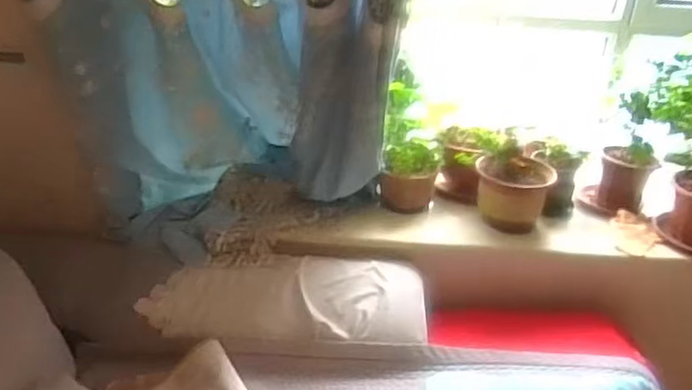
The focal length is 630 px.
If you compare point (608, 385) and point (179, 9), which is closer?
point (608, 385)

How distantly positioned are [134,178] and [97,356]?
17.69 inches

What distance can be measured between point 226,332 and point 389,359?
0.403 meters

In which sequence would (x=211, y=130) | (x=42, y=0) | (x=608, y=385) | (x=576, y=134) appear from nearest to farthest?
(x=608, y=385) → (x=42, y=0) → (x=211, y=130) → (x=576, y=134)

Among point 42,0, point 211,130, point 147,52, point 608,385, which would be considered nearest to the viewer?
point 608,385

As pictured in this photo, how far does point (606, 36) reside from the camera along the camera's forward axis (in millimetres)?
2110

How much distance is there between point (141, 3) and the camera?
4.651ft

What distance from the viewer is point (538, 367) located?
158.1 centimetres

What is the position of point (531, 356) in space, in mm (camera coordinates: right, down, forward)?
(472, 409, 1614)

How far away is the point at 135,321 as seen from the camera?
5.070ft

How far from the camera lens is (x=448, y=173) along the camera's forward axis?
73.53 inches

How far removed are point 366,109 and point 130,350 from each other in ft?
2.637

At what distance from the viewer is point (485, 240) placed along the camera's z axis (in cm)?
183.8

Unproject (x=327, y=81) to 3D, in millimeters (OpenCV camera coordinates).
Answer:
(-43, -268, 1495)

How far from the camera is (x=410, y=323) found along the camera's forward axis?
1.570m

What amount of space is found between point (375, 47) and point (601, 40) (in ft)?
3.660

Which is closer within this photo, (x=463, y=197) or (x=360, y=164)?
(x=360, y=164)

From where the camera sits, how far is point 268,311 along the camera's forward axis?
157.6 cm

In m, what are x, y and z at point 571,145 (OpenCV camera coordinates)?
(0.679, -0.149, 1.912)

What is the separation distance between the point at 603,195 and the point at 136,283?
137.5 cm

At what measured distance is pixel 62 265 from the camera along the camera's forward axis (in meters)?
1.565

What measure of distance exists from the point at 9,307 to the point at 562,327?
135.7cm

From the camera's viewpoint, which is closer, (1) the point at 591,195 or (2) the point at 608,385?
(2) the point at 608,385
